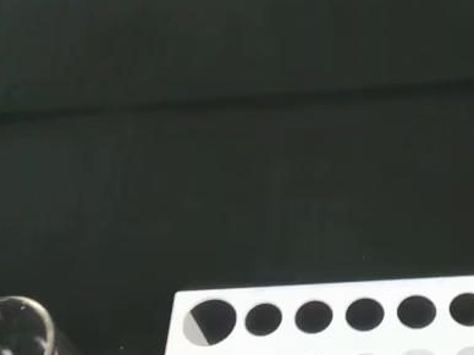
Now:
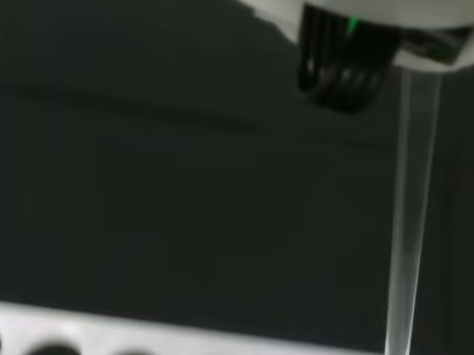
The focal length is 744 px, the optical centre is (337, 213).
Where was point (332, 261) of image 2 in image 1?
[451, 189]
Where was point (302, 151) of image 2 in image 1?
[404, 100]
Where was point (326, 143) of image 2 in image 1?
[421, 88]
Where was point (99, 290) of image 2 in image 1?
[292, 247]
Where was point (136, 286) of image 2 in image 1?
[316, 238]
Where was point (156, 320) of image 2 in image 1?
[339, 260]
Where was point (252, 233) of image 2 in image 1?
[385, 179]
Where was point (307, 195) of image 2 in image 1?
[418, 138]
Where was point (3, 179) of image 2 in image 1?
[192, 175]
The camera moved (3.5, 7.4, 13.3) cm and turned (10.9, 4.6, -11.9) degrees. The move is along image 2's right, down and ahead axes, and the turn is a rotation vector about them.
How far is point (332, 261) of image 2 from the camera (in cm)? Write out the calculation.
Match in image 1: (451, 189)
Lens distortion: small
Without the rotation = (451, 189) rotated by (-10.9, -4.6, 11.9) degrees = (380, 348)
Disparity in y = 348 − 261 = 87 px
Pixels from centre = 348 − 213 = 135 px
Depth = (focal length × move down − pixels from centre × move ahead) / disparity = (744 × 7.4 − 135 × 13.3) / 87 = (5505.6 − 1795.5) / 87 = 3710.1 / 87 = 42.6 cm
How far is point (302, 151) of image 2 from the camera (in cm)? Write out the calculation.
Match in image 1: (404, 100)
Lens distortion: small
Without the rotation = (404, 100) rotated by (-10.9, -4.6, 11.9) degrees = (351, 252)
Disparity in y = 252 − 151 = 101 px
Pixels from centre = 252 − 213 = 39 px
Depth = (focal length × move down − pixels from centre × move ahead) / disparity = (744 × 7.4 − 39 × 13.3) / 101 = (5505.6 − 518.7) / 101 = 4986.9 / 101 = 49.4 cm
